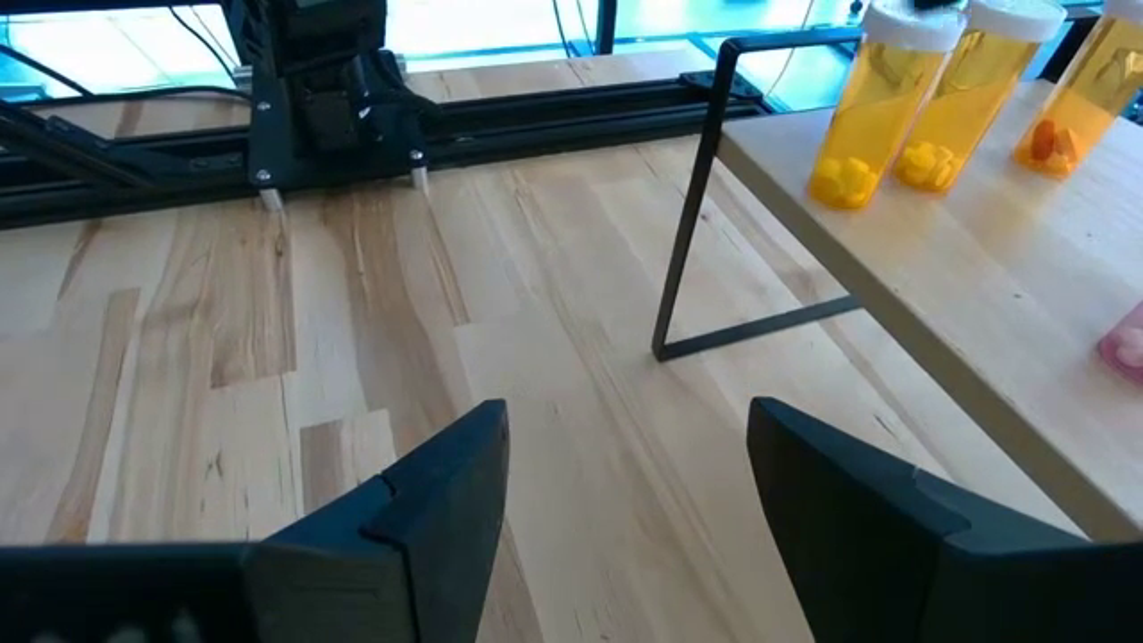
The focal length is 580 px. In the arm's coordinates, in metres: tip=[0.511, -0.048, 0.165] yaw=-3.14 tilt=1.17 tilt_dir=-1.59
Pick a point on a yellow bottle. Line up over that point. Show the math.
Yellow bottle: pixel (1101, 81)
Where the gripper would land: below the image
Offset right in the image ≈ 0.174 m
Offset up in the image ≈ 0.142 m
Image right, in the arm's axes = (cos(yaw), sin(yaw)) = (cos(-3.14), sin(-3.14)) = (-1.000, -0.002)
Image up, in the arm's axes = (-sin(yaw), cos(yaw)) = (0.002, -1.000)
Move = offset right × image right + offset up × image up = 0.174 × (-1.000, -0.002) + 0.142 × (0.002, -1.000) = (-0.174, -0.142) m
New position = tip + move = (0.511, -0.048) + (-0.174, -0.142) = (0.337, -0.190) m
Distance to move = √((-0.174)² + (-0.142)²) = 0.225 m
Lined up to begin with (within 0.02 m)? 0.225 ≥ 0.02, so no
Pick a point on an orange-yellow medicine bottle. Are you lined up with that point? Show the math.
Orange-yellow medicine bottle: pixel (911, 38)
Where the gripper would land: below the image
Offset right in the image ≈ 0.079 m
Offset up in the image ≈ 0.104 m
Image right, in the arm's axes = (cos(yaw), sin(yaw)) = (cos(-3.14), sin(-3.14)) = (-1.000, -0.002)
Image up, in the arm's axes = (-sin(yaw), cos(yaw)) = (0.002, -1.000)
Move = offset right × image right + offset up × image up = 0.079 × (-1.000, -0.002) + 0.104 × (0.002, -1.000) = (-0.079, -0.104) m
New position = tip + move = (0.511, -0.048) + (-0.079, -0.104) = (0.432, -0.152) m
Distance to move = √((-0.079)² + (-0.104)²) = 0.131 m
Lined up (within 0.02 m)? 0.131 ≥ 0.02, so no
